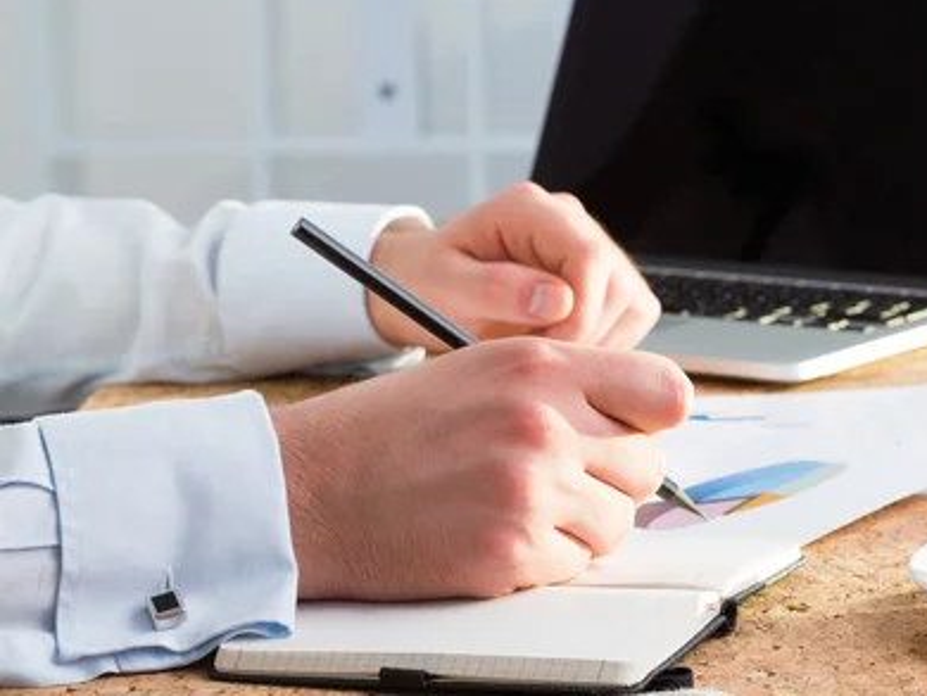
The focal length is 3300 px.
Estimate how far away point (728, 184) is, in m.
1.580
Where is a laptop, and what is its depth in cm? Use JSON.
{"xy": [828, 110], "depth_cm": 156.2}
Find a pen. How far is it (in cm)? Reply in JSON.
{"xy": [426, 319], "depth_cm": 116.7}
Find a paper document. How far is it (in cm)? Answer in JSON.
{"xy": [816, 462], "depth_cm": 119.6}
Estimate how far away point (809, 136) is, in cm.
156.5
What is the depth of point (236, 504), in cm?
102.5
